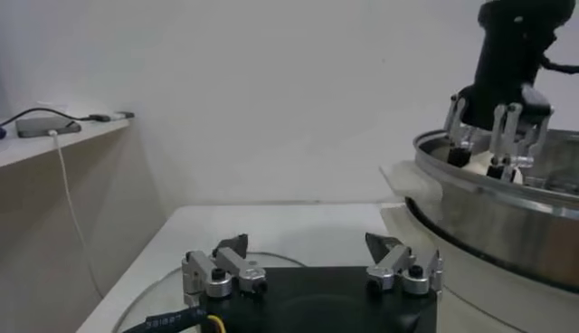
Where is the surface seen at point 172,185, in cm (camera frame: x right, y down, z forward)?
(-28.8, 4.0, 71.2)

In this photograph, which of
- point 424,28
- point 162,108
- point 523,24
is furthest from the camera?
point 162,108

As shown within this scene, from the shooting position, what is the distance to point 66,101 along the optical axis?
659 millimetres

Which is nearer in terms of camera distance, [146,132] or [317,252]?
[317,252]

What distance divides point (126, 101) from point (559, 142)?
2.588ft

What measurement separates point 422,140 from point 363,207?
1.067 feet

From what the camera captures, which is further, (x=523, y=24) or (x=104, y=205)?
(x=104, y=205)

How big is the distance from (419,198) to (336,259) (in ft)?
0.82

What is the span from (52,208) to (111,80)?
0.36m

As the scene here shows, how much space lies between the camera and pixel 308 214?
0.66 metres

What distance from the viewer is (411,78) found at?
63.1cm

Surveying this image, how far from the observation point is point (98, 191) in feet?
2.35

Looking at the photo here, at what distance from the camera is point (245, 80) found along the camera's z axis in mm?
639

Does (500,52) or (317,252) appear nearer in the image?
(500,52)

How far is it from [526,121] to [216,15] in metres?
0.56

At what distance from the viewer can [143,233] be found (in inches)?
29.49

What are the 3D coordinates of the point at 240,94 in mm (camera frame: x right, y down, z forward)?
(-114, -163, 648)

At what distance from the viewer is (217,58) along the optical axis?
0.63 metres

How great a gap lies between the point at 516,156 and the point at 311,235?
0.38 metres

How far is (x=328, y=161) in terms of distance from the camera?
692mm

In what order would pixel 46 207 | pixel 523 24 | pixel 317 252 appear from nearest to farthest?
pixel 523 24
pixel 317 252
pixel 46 207

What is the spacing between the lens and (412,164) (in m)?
0.34

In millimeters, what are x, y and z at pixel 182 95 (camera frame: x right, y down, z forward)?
(-242, -162, 650)
